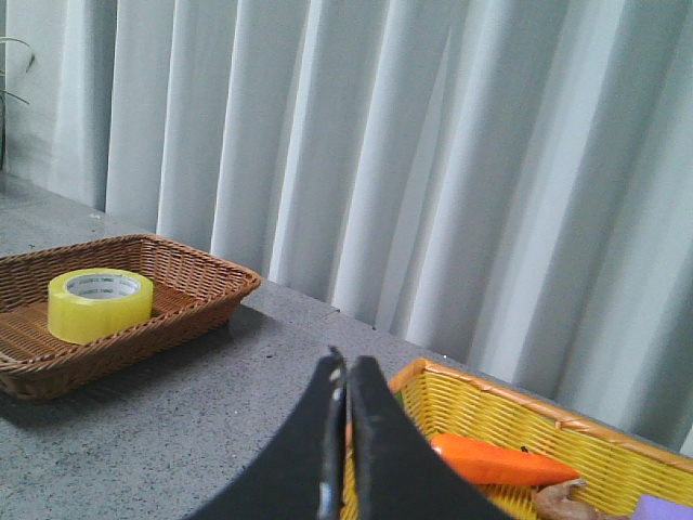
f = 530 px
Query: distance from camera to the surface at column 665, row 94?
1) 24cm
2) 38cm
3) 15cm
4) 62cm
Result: 4) 62cm
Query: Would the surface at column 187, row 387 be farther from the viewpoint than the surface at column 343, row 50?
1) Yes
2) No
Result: 2) No
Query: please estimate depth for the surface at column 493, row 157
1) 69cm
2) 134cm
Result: 1) 69cm
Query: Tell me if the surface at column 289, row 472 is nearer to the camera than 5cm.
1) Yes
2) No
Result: 2) No
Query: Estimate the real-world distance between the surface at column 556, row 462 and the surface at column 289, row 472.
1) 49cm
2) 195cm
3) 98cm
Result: 1) 49cm
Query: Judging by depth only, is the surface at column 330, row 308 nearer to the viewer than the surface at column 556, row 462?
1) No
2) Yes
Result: 1) No
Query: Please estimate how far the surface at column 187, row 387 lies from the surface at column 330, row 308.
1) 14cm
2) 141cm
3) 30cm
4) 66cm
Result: 3) 30cm
